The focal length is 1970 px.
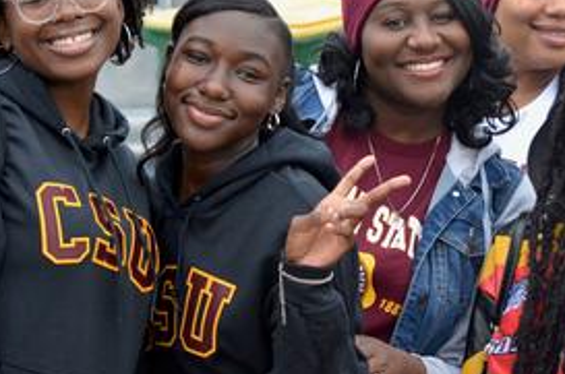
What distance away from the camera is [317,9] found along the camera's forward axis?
25.2 feet

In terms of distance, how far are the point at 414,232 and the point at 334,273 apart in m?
0.53

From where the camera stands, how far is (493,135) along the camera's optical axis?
3922 mm

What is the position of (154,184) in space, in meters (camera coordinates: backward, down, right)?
(-3.59, 0.00, -0.23)

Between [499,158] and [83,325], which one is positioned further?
[499,158]

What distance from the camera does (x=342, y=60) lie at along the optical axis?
3927 millimetres

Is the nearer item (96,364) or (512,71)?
(96,364)

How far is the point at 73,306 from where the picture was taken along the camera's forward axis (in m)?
3.21

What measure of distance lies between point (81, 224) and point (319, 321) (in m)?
0.42

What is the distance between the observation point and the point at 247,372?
336cm

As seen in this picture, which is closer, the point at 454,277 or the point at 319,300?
the point at 319,300

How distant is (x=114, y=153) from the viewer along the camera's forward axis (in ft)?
11.4

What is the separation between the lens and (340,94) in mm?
3932

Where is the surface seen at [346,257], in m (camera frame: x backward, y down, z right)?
(-3.33, 0.12, 0.11)

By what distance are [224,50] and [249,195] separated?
262mm

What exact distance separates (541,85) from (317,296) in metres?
1.42

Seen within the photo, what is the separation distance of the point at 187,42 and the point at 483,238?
2.35 ft

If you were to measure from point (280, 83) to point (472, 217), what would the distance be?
20.4 inches

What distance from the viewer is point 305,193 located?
11.2ft

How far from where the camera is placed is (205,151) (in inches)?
138

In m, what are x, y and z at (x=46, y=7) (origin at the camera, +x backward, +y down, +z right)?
(-3.36, -0.30, -0.40)
